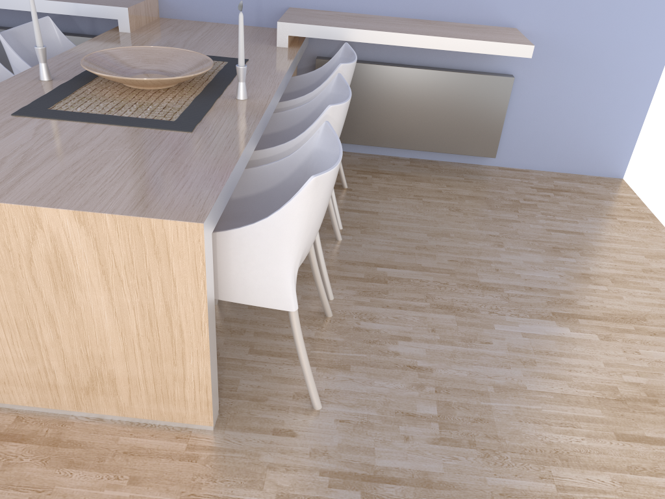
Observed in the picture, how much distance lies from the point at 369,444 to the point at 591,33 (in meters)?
2.72

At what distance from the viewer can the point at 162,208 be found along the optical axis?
1413 millimetres

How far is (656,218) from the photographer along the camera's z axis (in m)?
3.23

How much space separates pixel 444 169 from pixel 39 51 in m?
2.32

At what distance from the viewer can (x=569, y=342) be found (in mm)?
2232

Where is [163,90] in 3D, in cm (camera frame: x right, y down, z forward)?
(-65, -61, 220)

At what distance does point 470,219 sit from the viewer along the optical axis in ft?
10.0

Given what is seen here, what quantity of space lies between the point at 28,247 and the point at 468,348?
150 centimetres

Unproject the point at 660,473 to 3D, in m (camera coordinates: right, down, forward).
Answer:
(0.98, 0.67, 1.73)

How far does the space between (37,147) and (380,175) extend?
2.12 m

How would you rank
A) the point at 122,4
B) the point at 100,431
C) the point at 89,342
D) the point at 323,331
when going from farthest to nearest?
1. the point at 122,4
2. the point at 323,331
3. the point at 100,431
4. the point at 89,342

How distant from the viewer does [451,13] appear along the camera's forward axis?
10.7 ft

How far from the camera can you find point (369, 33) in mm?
2904

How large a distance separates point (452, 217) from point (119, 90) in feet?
5.73

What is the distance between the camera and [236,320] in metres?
2.19

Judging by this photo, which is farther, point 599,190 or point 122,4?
point 599,190

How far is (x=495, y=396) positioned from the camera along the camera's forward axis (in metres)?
1.95

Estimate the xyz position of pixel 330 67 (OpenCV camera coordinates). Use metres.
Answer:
(-0.01, -0.92, 2.91)

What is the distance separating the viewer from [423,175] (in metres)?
3.50

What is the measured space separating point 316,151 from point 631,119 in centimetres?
251

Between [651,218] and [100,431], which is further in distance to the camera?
[651,218]

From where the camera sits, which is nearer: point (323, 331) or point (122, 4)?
point (323, 331)

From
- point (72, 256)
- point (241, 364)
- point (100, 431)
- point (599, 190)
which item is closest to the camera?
point (72, 256)
